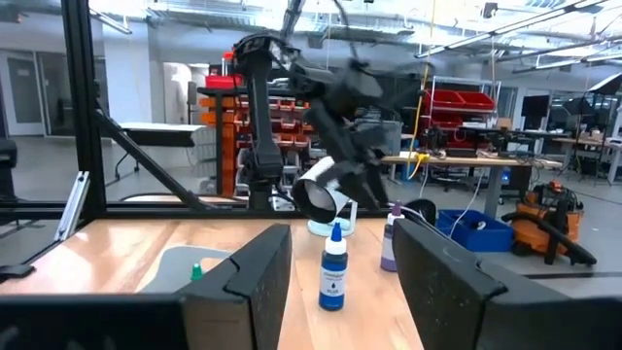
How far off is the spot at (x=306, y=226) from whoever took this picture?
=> Approx. 677 millimetres.
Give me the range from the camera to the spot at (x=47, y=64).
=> Approx. 4159 millimetres.
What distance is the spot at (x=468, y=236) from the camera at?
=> Approx. 2292 millimetres.
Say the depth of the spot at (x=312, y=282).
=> Approx. 465 millimetres.
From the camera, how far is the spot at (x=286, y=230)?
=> Approx. 94 millimetres.
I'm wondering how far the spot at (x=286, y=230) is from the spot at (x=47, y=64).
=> Approx. 5593 millimetres.
